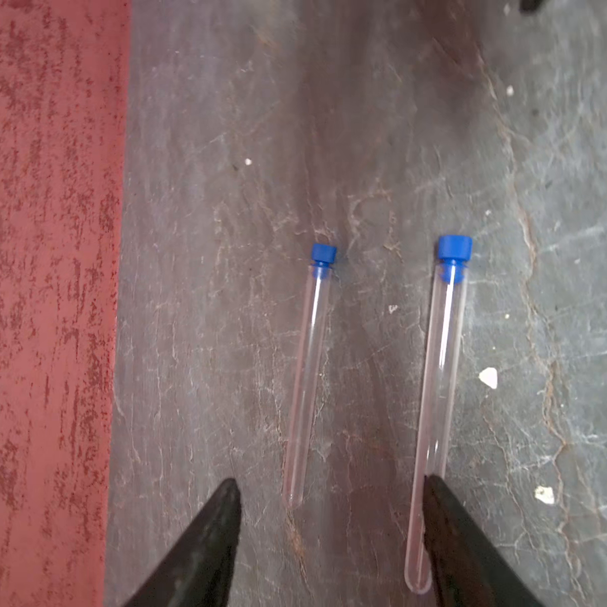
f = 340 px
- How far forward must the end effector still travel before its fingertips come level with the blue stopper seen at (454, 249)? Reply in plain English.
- For the fingertips to be even with the blue stopper seen at (454, 249), the arm must advance 9.7 cm.
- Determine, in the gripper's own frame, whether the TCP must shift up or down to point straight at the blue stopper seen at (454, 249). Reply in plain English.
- To aim directly at the blue stopper seen at (454, 249), the end effector must shift, in its own frame, up.
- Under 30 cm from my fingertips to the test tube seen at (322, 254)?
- Yes.
